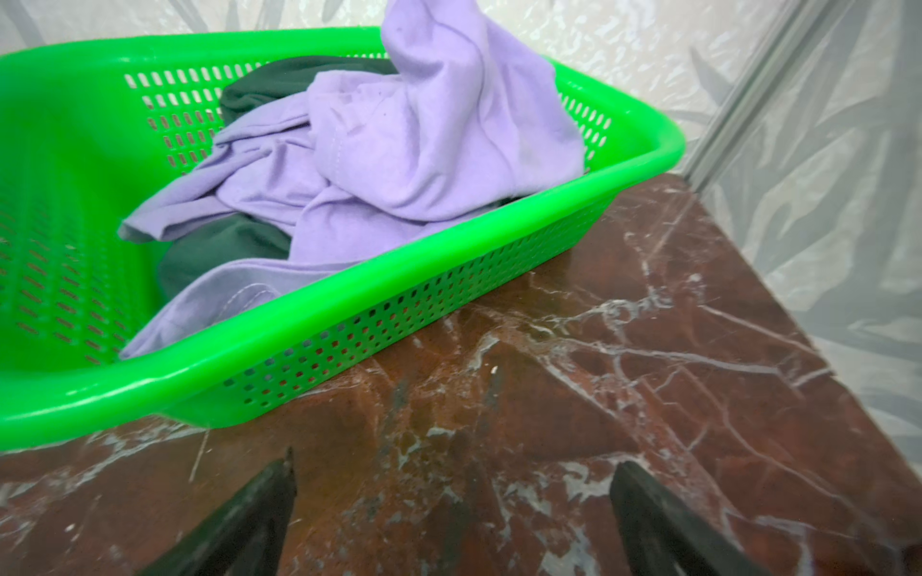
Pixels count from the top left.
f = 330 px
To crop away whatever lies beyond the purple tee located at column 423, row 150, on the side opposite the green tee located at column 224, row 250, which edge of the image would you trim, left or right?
Right.
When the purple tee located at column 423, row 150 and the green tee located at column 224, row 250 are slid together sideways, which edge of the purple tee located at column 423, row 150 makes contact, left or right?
Left.
